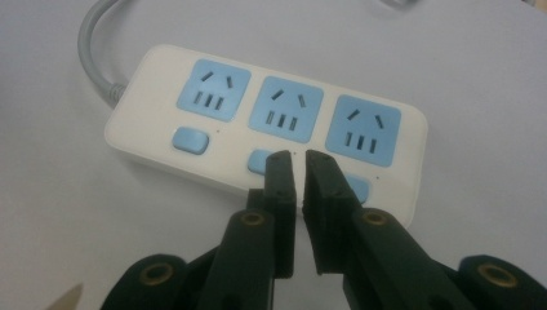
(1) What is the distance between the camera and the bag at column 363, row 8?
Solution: Not in the image
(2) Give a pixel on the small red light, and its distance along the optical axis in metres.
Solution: Small red light not visible
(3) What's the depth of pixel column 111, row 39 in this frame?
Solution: 0.207 m
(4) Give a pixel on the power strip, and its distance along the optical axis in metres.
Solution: column 271, row 132, 0.146 m
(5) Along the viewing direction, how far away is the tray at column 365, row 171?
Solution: No tray in view
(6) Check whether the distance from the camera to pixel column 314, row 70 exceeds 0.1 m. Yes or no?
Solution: Yes
